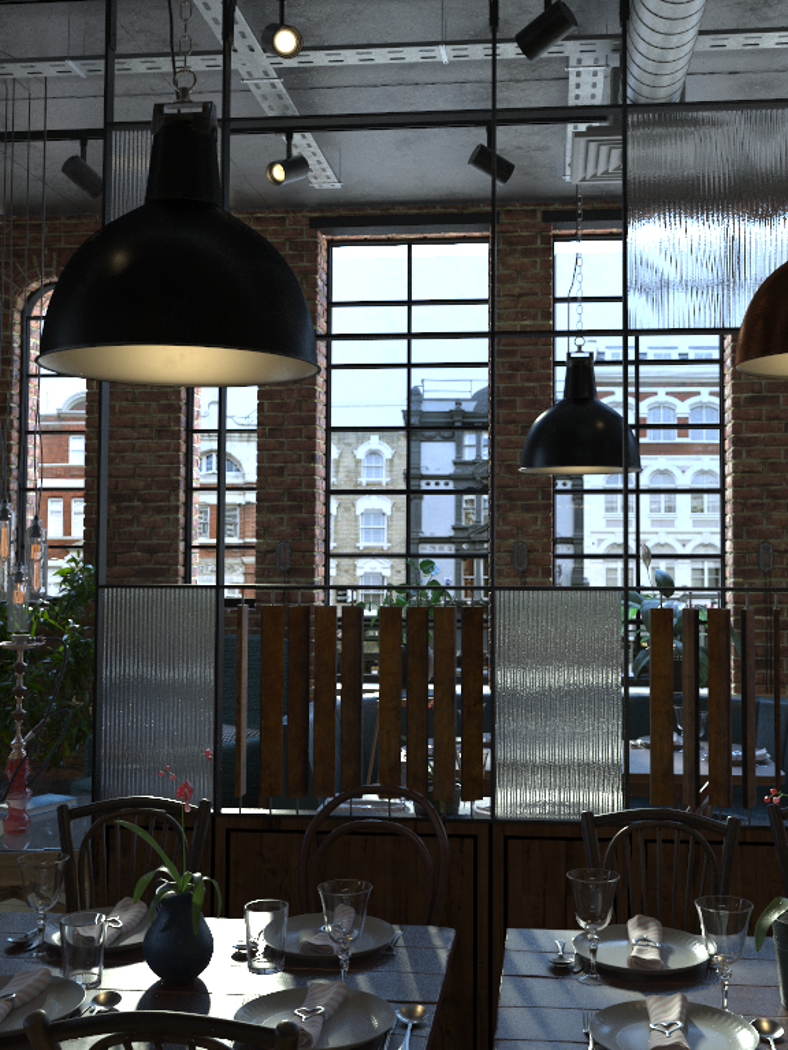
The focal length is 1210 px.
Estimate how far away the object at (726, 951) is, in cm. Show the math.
Endpoints: (700, 896), (727, 1009)
Real size ≈ 19.7 cm
Size in the image = √((727 − 700)² + (1009 − 896)²) = 116 px
Distance from the camera = focal length × real size ÷ size in the image = 1210 × 19.7 ÷ 116 = 205.5 cm
